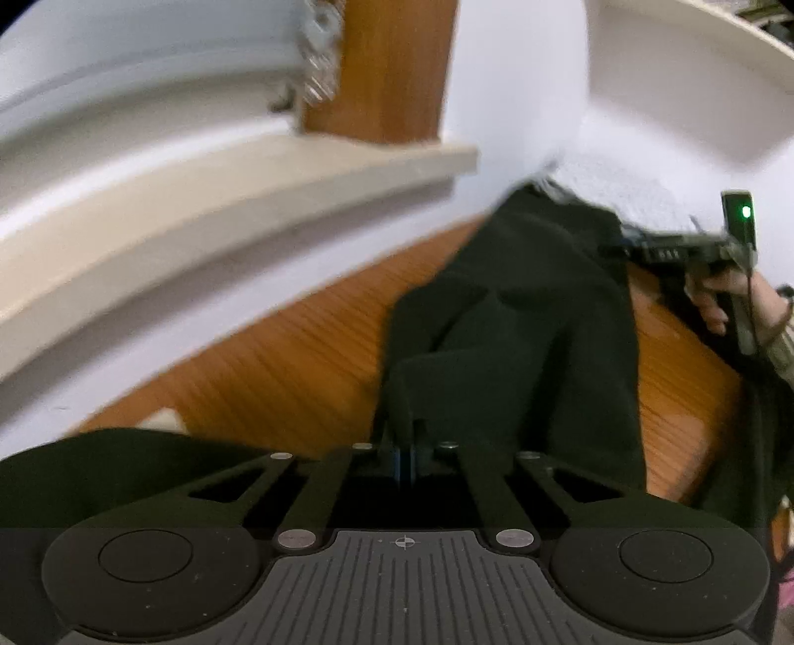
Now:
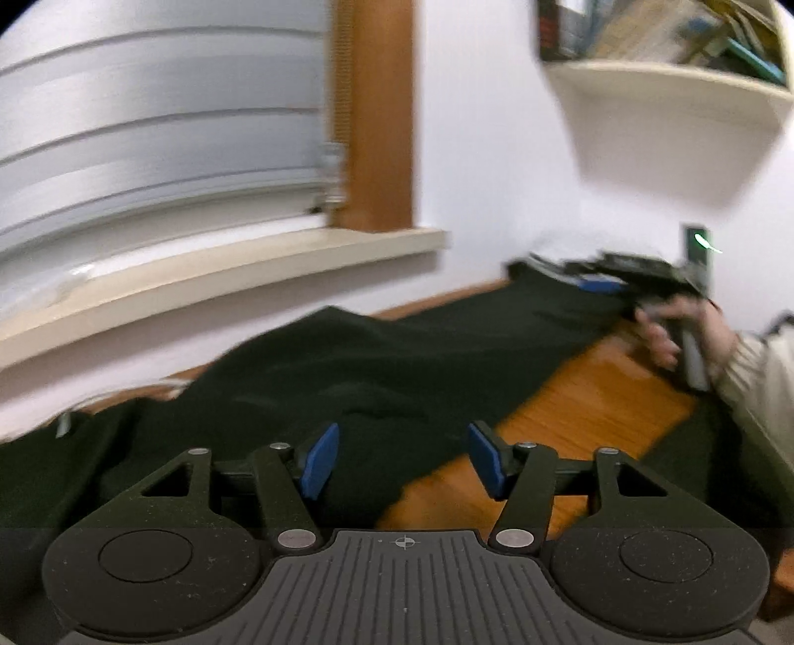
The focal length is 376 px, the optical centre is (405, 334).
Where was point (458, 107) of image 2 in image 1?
out of view
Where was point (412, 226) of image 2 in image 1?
[434, 137]
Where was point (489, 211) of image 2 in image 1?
[511, 120]
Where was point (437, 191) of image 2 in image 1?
[464, 90]
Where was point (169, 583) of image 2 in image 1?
on the gripper
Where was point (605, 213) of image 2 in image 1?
[613, 134]
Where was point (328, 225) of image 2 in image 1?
[298, 128]
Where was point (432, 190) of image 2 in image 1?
[458, 88]
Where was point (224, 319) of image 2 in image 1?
[150, 318]
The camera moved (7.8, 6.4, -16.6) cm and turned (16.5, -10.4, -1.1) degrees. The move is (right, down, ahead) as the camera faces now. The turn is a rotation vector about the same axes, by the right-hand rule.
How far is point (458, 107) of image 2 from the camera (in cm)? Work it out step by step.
In image 1: out of view, so can't triangulate
Estimated depth ~ 49.5 cm
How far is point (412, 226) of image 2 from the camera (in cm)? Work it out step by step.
In image 1: (434, 137)
Lens distortion: too large to triangulate
Estimated depth ~ 49.9 cm
